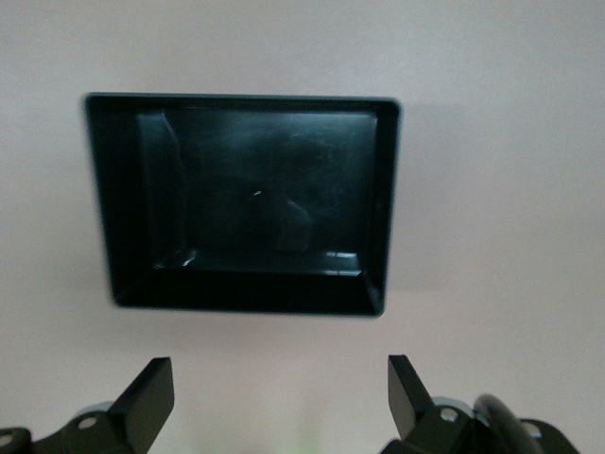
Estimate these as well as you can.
Compute the depth of point x=163, y=262 in camera coordinates. In millimetres, please. Roughly is fine. Leave out the unit.
Answer: 512
Need the farther of point x=15, y=18 and point x=48, y=229 from the camera.
Answer: point x=48, y=229
What's the depth of point x=492, y=199 in this frame (millimetres)? Roughly is fine. Leave out the unit.
Answer: 474
Along the viewing direction, how far away is point x=61, y=194 (millimetres)? Roughly is fine. Leave out the unit.
Answer: 503
Estimate how far from the lens point x=42, y=69 is. In millimetres, please. Roughly is fine. Leave out the unit.
Answer: 455
Please tell me the depth of point x=382, y=78 as seen from the camera. In millimetres, please. Roughly is fine. Leave out the unit.
Answer: 439
